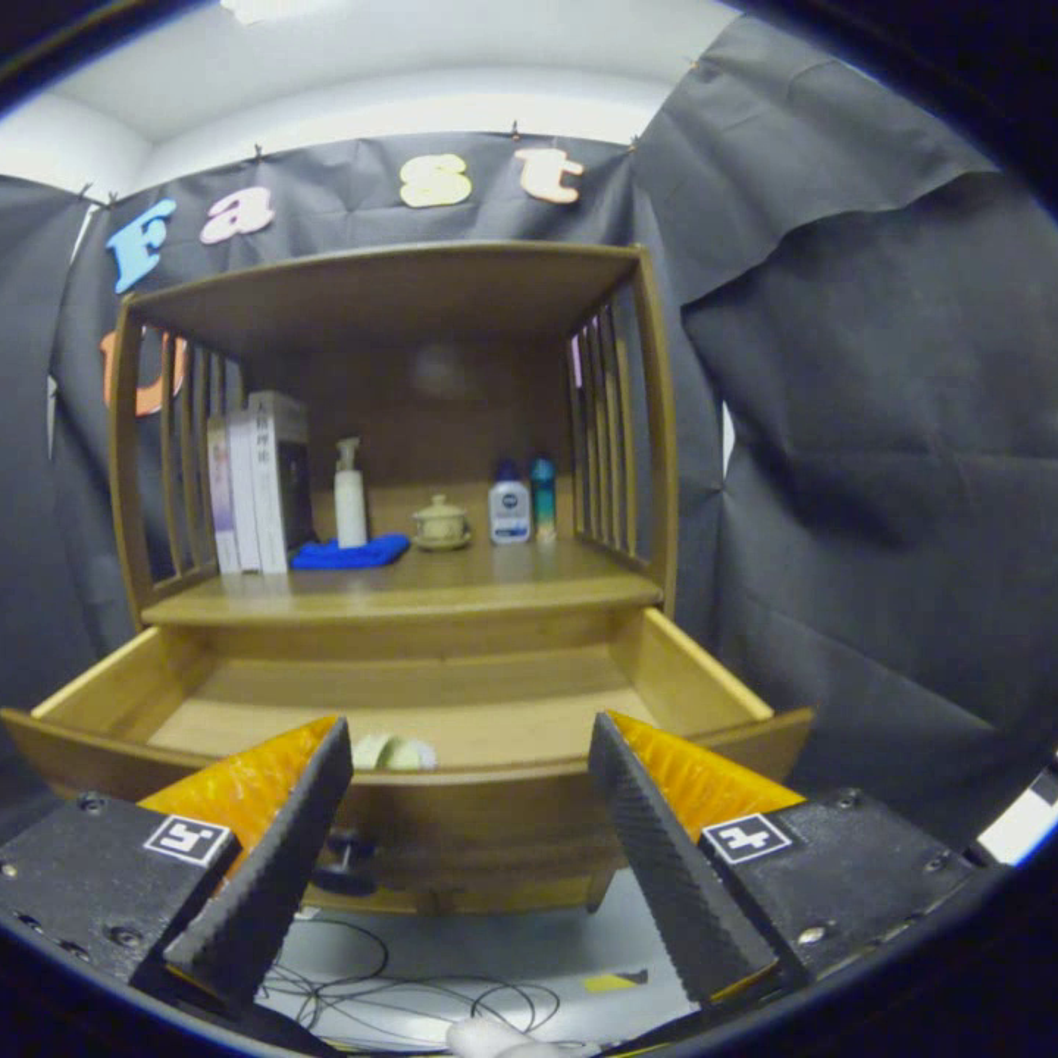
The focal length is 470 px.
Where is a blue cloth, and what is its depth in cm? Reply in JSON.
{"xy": [324, 556], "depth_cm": 61.6}
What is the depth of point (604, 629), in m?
0.53
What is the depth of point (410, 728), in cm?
40.0
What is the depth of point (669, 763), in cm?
10.4
